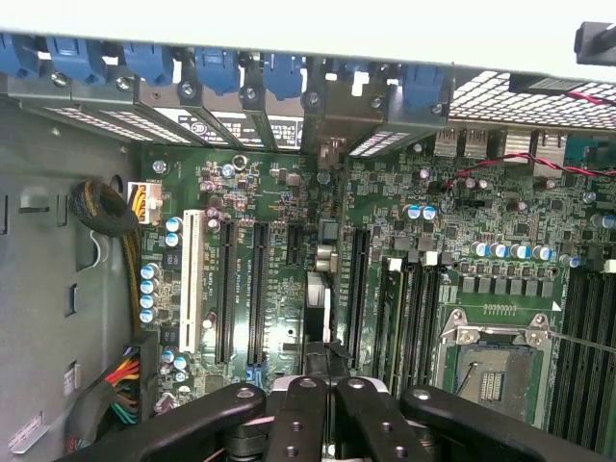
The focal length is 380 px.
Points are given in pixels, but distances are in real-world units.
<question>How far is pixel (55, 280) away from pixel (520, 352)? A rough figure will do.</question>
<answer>~27 cm</answer>
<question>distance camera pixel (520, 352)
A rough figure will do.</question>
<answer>~25 cm</answer>
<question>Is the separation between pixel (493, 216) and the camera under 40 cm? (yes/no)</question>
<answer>yes</answer>
